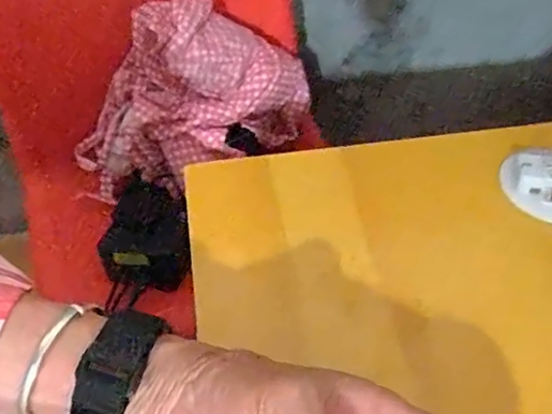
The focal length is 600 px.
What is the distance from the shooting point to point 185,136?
564 mm

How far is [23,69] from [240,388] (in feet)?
1.720

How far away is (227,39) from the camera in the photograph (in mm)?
554

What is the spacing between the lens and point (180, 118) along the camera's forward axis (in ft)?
1.849

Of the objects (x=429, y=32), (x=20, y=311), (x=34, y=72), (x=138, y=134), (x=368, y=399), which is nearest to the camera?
(x=368, y=399)

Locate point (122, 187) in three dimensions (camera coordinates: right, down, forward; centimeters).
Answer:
(-15.6, -2.0, 61.4)

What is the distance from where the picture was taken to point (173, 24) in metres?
0.529

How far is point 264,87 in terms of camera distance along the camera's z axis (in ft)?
1.893

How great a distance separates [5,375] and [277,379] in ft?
0.382

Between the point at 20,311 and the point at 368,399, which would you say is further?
the point at 20,311

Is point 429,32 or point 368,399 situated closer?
point 368,399

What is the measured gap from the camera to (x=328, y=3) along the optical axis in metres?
0.728

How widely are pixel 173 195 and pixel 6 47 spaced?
232 millimetres

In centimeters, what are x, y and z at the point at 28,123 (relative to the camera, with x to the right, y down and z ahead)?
(-26.3, -8.8, 64.2)

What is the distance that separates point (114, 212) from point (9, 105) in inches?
6.34

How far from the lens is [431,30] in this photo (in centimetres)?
81.8

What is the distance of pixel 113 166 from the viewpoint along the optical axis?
0.607 m

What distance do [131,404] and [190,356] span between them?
31 millimetres

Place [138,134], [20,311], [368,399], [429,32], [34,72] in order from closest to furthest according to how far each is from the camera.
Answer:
1. [368,399]
2. [20,311]
3. [138,134]
4. [34,72]
5. [429,32]

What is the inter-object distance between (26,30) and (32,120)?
92 millimetres

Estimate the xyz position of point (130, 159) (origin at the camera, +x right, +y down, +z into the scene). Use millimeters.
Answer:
(-143, -47, 590)

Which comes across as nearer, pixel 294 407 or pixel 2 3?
pixel 294 407

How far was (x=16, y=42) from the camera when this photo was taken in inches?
24.34
